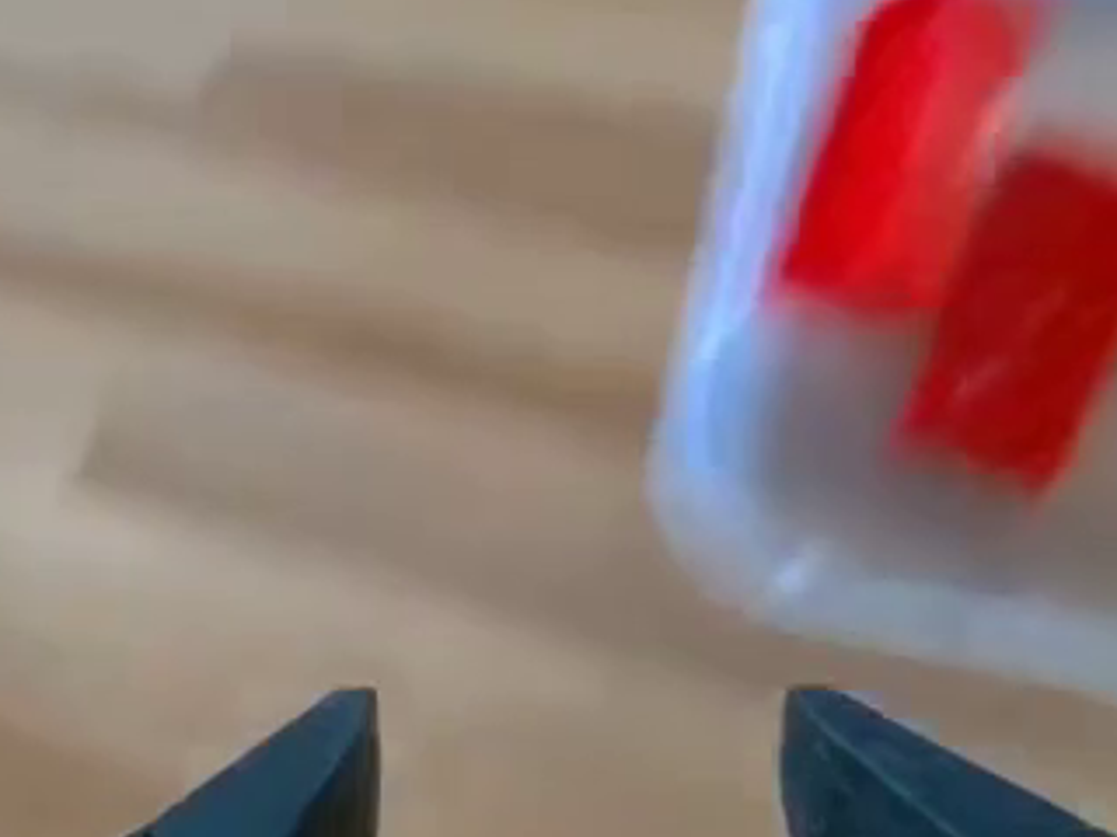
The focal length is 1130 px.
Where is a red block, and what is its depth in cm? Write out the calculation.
Position in the image: (1073, 224)
Opposite edges: (971, 465), (1101, 160)
Size in the image = √((1101 − 971)² + (465 − 160)²) = 332 px
Real size ≈ 6.2 cm
Distance = focal length × real size / size in the image = 1130 × 6.2 / 332 = 21.1 cm
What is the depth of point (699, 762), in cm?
24.8
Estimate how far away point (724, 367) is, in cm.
25.2
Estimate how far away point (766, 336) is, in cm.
25.1
